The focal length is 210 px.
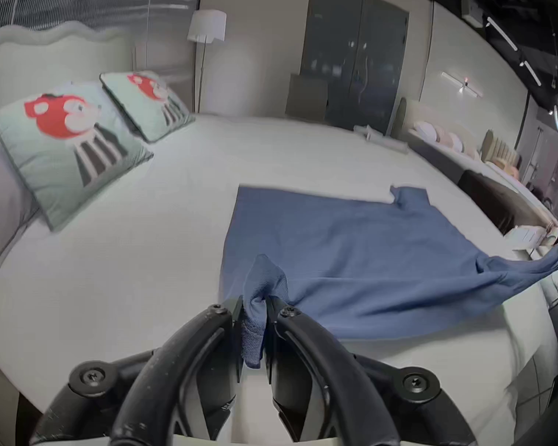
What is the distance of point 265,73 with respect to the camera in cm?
219.3

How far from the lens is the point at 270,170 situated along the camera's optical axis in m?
0.598

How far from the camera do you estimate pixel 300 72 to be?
2231 millimetres

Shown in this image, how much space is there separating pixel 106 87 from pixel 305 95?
163.0 cm

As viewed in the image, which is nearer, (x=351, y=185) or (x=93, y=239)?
(x=93, y=239)

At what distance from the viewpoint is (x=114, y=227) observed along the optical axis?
328mm

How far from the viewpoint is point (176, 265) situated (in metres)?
0.299

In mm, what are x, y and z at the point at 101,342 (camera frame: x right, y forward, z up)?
(-224, 176, -163)

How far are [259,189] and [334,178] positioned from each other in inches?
9.97

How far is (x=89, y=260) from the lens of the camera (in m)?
0.259

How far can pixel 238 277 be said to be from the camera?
11.95 inches

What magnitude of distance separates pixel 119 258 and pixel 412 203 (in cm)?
72.2

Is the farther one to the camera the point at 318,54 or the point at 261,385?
the point at 318,54

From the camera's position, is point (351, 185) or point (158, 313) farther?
point (351, 185)

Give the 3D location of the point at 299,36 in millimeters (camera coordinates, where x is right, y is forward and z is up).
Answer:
(317, 1907, 2297)

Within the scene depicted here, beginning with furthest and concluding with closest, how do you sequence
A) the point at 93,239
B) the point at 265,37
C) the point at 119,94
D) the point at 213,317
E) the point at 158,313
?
the point at 265,37 → the point at 119,94 → the point at 93,239 → the point at 158,313 → the point at 213,317

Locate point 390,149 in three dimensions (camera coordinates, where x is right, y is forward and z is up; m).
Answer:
(0.664, 1.076, 0.417)

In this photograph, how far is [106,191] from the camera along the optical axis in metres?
0.405

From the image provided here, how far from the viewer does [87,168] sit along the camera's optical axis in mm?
343

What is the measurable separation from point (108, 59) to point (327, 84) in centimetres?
178.1

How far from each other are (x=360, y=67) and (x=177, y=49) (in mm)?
2284

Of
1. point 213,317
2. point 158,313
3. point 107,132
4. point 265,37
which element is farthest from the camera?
point 265,37

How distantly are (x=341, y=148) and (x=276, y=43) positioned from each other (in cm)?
217.3
